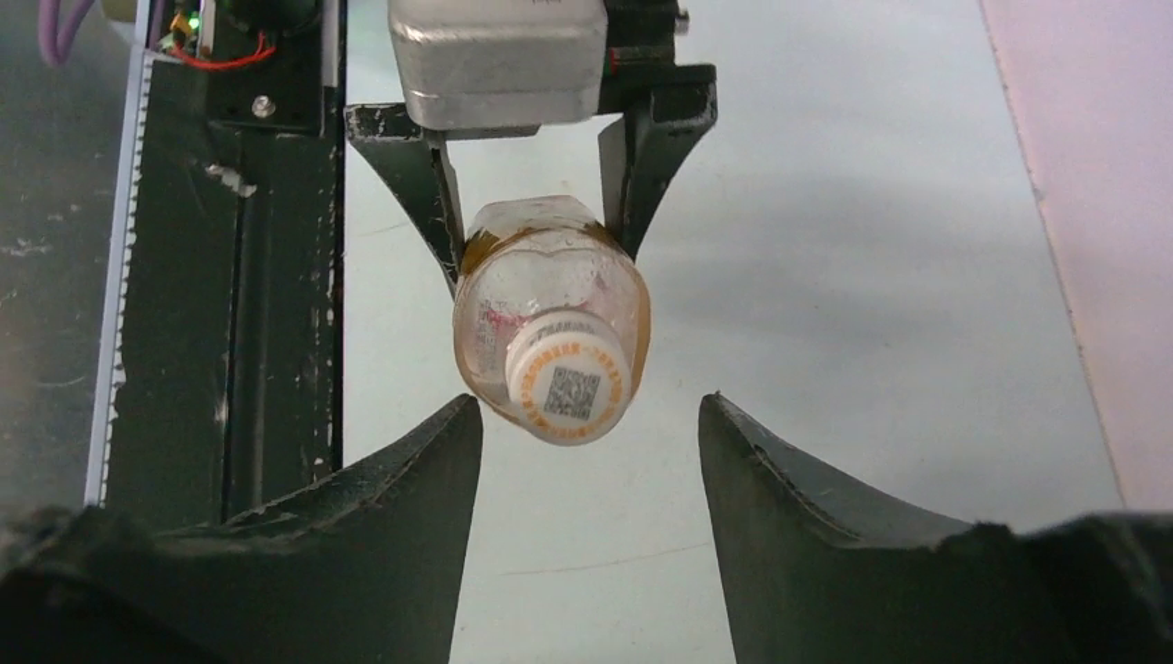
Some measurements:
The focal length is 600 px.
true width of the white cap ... 30 millimetres
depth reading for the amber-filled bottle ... 148 millimetres
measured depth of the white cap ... 142 millimetres
